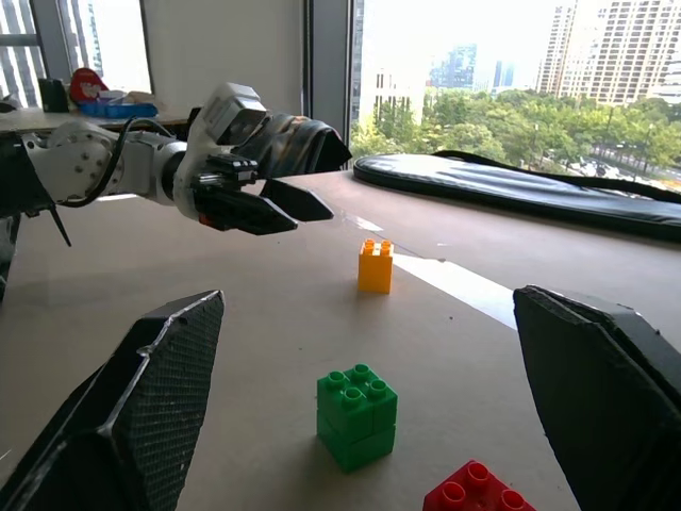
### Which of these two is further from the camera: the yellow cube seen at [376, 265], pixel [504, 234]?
Of the two, the yellow cube seen at [376, 265] and pixel [504, 234], the farther is pixel [504, 234].

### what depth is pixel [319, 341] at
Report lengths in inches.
The distance from the camera to pixel [319, 341] comes out to 12.7 in.

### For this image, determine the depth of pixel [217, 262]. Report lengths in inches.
From the lens, pixel [217, 262] is about 17.8 in away.

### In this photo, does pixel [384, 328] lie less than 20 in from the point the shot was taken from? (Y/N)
Y

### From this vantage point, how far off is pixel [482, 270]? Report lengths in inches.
Looking through the camera, pixel [482, 270] is about 17.4 in away.

